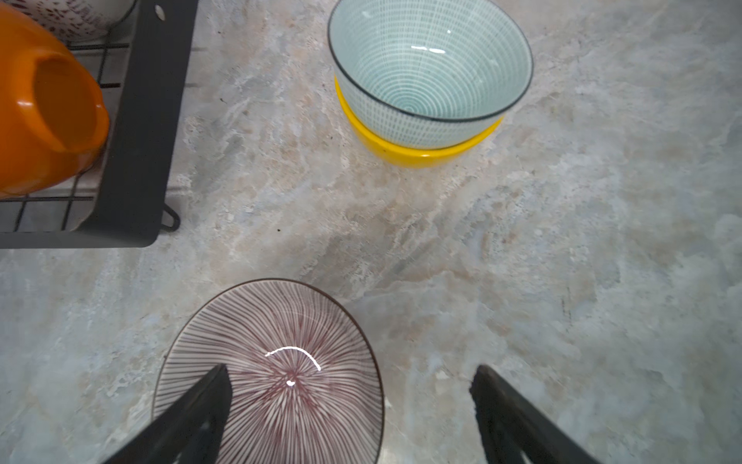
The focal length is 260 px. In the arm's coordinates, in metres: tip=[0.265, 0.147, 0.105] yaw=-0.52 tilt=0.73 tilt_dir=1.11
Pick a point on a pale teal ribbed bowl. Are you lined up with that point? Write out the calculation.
Pale teal ribbed bowl: at (429, 60)
Going straight down, the gripper lands at: (361, 344)
Gap right in the image: about 0.049 m
Gap up in the image: about 0.185 m
Image right, in the arm's axes = (cos(yaw), sin(yaw)) = (cos(-0.52), sin(-0.52)) = (0.868, -0.497)
Image up, in the arm's axes = (-sin(yaw), cos(yaw)) = (0.497, 0.868)
Move = gap right * image right + gap up * image up = 0.049 * (0.868, -0.497) + 0.185 * (0.497, 0.868) = (0.134, 0.136) m
Target = tip + move = (0.265, 0.147) + (0.134, 0.136) = (0.399, 0.283) m
Distance to move = sqrt(0.134^2 + 0.136^2) = 0.191 m
Lined up (within 0.02 m)? 0.191 >= 0.02, so no
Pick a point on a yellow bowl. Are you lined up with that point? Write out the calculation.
Yellow bowl: at (417, 155)
Going straight down, the gripper lands at: (361, 344)
Gap right in the image: about 0.034 m
Gap up in the image: about 0.105 m
Image right, in the arm's axes = (cos(yaw), sin(yaw)) = (cos(-0.52), sin(-0.52)) = (0.868, -0.497)
Image up, in the arm's axes = (-sin(yaw), cos(yaw)) = (0.497, 0.868)
Move = gap right * image right + gap up * image up = 0.034 * (0.868, -0.497) + 0.105 * (0.497, 0.868) = (0.082, 0.074) m
Target = tip + move = (0.265, 0.147) + (0.082, 0.074) = (0.347, 0.221) m
Distance to move = sqrt(0.082^2 + 0.074^2) = 0.110 m
Lined up (within 0.02 m)? 0.110 >= 0.02, so no
